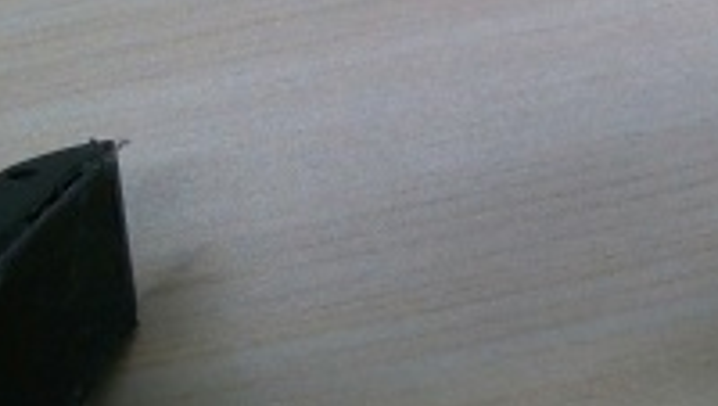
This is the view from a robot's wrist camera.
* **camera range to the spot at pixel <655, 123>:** 110 millimeters
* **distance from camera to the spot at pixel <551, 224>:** 106 millimeters
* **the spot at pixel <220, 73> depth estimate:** 119 millimeters
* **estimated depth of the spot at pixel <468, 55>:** 116 millimeters
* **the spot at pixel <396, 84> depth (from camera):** 116 millimeters
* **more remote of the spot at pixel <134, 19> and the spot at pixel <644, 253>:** The spot at pixel <134, 19>
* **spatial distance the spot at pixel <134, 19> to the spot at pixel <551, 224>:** 72 millimeters
